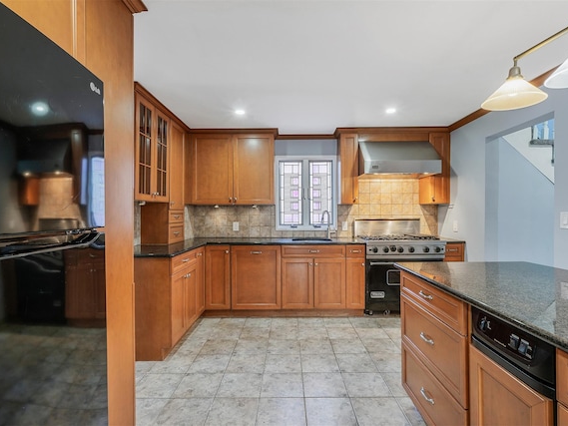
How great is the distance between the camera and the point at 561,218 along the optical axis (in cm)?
198

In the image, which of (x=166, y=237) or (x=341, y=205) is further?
(x=341, y=205)

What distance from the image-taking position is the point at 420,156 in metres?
3.35

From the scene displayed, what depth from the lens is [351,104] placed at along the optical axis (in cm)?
279

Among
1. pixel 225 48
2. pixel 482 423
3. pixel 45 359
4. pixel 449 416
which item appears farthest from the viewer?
pixel 225 48

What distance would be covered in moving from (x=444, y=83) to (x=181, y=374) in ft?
10.8

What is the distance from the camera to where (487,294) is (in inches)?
44.6

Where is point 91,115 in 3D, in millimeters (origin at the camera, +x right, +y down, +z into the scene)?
(-678, -346, 986)

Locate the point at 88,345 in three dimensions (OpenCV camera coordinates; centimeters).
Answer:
(-70, 47, 100)

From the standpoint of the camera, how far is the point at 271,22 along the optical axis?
63.7 inches

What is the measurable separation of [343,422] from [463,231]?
2656 millimetres

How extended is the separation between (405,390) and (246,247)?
7.07 feet

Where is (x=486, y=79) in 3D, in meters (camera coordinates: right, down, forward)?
(1.72, -1.13, 2.25)

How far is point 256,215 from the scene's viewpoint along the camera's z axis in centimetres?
393

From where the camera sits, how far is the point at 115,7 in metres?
1.33

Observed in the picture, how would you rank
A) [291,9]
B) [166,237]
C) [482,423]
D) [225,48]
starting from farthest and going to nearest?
[166,237], [225,48], [291,9], [482,423]

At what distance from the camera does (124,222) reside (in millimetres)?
1388

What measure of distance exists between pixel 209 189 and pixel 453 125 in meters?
3.26

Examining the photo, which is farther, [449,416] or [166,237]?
[166,237]

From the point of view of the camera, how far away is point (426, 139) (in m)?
3.57

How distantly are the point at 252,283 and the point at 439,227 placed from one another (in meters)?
2.72

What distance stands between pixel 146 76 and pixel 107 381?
2.16 metres
